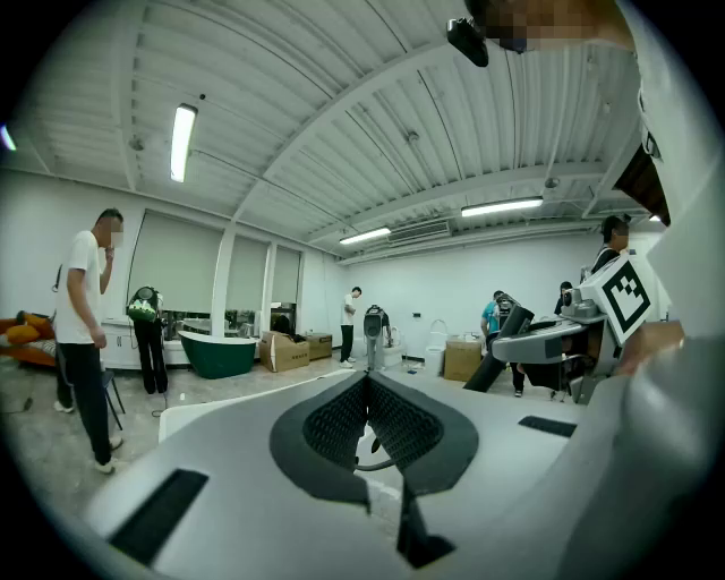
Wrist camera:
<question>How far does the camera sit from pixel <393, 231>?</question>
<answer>Maybe 316.0 centimetres.</answer>
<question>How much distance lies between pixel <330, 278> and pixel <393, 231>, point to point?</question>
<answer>approx 218.1 centimetres</answer>
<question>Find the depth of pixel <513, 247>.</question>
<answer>I'd estimate 262.9 centimetres.</answer>
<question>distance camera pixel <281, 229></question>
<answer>That's 322.8 centimetres.</answer>
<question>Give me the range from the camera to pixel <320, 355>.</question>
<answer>Maybe 345.2 centimetres.</answer>
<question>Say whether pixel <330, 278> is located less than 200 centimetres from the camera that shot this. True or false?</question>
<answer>false</answer>
